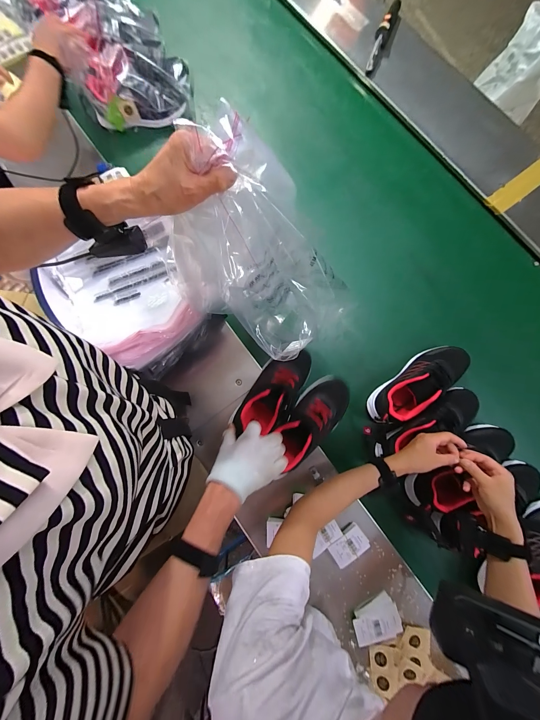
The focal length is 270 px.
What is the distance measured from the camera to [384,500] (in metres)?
0.604

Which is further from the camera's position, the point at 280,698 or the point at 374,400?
the point at 374,400

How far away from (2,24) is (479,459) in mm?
1693

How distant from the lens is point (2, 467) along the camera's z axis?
164 mm

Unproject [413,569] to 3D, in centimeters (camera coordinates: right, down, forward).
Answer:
(30.9, 45.2, 58.0)

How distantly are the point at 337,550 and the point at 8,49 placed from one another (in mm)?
1607

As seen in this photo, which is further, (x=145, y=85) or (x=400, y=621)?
(x=145, y=85)

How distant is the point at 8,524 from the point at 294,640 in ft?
1.174

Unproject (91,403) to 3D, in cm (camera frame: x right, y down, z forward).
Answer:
(-17.0, 4.1, 25.7)

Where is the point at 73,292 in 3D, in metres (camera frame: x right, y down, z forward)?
(-0.441, -0.151, 0.605)

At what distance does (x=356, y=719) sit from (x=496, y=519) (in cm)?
36.2

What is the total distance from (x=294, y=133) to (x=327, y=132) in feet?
0.305

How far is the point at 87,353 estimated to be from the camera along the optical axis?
11.69 inches

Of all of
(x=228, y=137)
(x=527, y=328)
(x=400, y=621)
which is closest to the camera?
(x=228, y=137)

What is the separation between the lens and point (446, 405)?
0.595 meters

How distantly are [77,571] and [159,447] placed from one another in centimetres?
16.0

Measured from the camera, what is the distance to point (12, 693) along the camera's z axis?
144mm

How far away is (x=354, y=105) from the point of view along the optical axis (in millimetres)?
769

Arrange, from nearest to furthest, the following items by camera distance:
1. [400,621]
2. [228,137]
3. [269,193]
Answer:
[228,137] → [269,193] → [400,621]

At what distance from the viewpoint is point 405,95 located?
2.569ft

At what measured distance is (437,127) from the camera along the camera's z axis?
777 mm

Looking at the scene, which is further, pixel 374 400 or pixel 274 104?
pixel 274 104

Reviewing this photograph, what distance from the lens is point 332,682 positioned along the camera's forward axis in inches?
13.32
